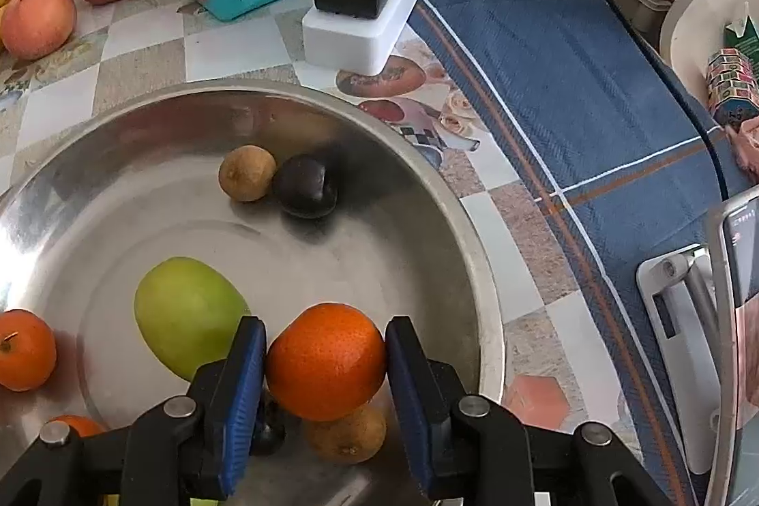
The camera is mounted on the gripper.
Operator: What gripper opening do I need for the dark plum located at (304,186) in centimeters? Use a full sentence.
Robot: Edge to edge, the dark plum located at (304,186) spans 2.6 cm.
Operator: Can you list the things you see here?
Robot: There is a metal bowl of mixed fruit, a black and blue gripper, a patterned tablecloth, a blue cloth, a white block-shaped object and some other items at the edges.
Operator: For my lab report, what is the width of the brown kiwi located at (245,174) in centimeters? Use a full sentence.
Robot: The true width of the brown kiwi located at (245,174) is 2.5 cm.
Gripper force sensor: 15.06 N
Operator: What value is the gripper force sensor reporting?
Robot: The gripper force sensor reads 15.06 N.
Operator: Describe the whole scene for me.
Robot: A gripper with two dark fingers reaches over a shiny metal bowl holding several fruits of different colours, with one fruit between its fingers. The bowl sits on a checkered, picture-printed tablecloth, next to a blue cloth with white and brown stripes. More fruit and a few other items are near the edges of the view.
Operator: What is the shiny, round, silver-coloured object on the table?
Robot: A metal bowl
